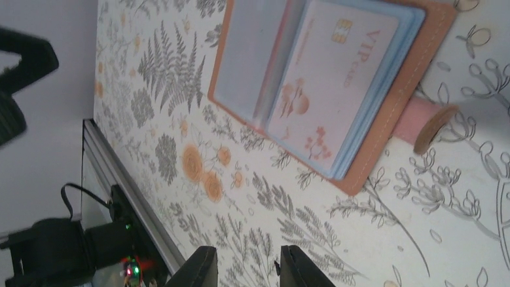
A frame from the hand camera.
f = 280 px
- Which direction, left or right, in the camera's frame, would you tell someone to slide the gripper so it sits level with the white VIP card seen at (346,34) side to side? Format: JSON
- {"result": "right"}
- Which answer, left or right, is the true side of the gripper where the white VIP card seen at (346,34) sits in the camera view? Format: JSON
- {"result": "right"}
